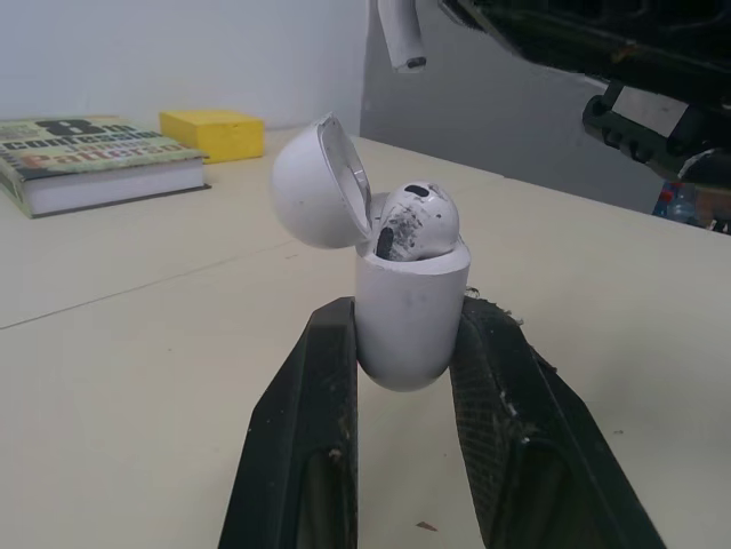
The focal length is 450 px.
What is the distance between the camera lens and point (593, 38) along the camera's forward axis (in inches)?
2.91

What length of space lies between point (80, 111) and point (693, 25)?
2.227 ft

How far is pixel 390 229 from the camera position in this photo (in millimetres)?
76

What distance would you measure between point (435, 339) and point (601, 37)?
0.06 metres

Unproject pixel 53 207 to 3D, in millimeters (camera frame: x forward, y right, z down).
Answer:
(380, -268, -58)

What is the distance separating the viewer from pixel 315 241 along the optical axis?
0.08 metres

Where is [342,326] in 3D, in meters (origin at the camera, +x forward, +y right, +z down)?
(0.079, -0.004, 0.009)

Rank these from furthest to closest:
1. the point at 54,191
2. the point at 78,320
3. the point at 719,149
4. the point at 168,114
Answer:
the point at 168,114
the point at 54,191
the point at 78,320
the point at 719,149

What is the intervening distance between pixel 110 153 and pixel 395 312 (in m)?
0.47

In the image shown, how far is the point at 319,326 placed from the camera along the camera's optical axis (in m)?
0.08

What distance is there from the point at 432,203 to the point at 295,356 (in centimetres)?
3.4

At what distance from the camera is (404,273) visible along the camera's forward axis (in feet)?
0.24

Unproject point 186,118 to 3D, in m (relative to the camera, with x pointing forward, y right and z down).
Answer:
(0.585, -0.235, -0.206)

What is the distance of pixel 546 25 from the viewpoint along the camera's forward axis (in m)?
0.07

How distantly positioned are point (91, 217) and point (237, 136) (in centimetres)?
25.5

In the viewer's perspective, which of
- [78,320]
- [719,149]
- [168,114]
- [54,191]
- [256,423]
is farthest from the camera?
[168,114]

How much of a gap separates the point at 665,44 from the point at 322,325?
0.245ft

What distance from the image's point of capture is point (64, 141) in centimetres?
46.5

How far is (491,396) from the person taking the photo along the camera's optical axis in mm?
66

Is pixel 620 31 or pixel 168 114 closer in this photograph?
pixel 620 31

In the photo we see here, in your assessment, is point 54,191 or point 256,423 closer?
point 256,423

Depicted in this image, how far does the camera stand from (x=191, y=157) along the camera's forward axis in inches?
18.44
